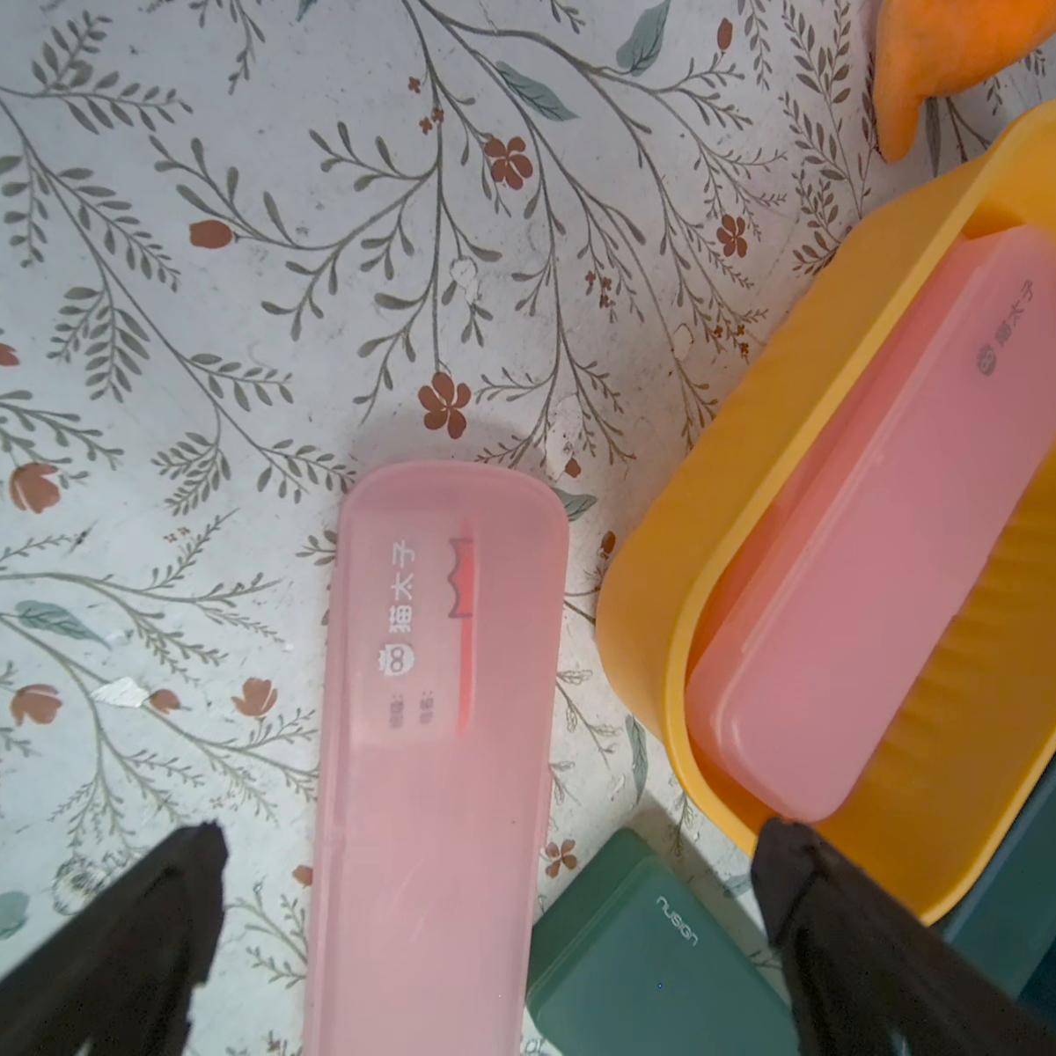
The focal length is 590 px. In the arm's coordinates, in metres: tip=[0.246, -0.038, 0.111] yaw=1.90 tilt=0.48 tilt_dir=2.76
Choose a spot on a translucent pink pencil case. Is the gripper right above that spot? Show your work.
Translucent pink pencil case: pixel (434, 731)
Where the gripper would land: (412, 670)
Gap right in the image ≈ 0.006 m
Gap up in the image ≈ -0.019 m
Image right, in the arm's axes = (cos(yaw), sin(yaw)) = (cos(1.90), sin(1.90)) = (-0.323, 0.946)
Image up, in the arm's axes = (-sin(yaw), cos(yaw)) = (-0.946, -0.323)
Move = gap right × image right + gap up × image up = 0.006 × (-0.323, 0.946) + (-0.019) × (-0.946, -0.323) = (0.016, 0.012) m
New position = tip + move = (0.246, -0.038) + (0.016, 0.012) = (0.262, -0.026) m
Distance to move = √(0.016² + 0.012²) = 0.02000 m
Lined up (within 0.02 m)? 0.02000 ≥ 0.02, so no
